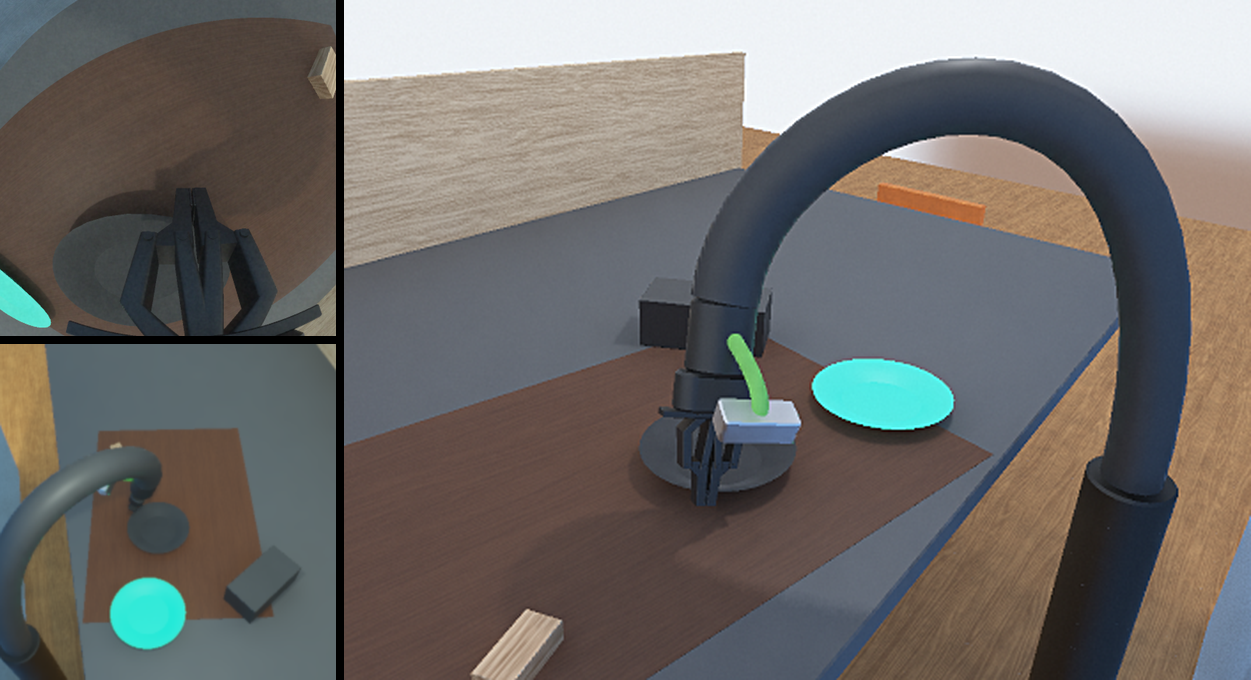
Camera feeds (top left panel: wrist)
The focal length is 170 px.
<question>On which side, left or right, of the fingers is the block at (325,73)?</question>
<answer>Right</answer>
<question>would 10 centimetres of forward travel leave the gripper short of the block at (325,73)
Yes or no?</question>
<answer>No</answer>
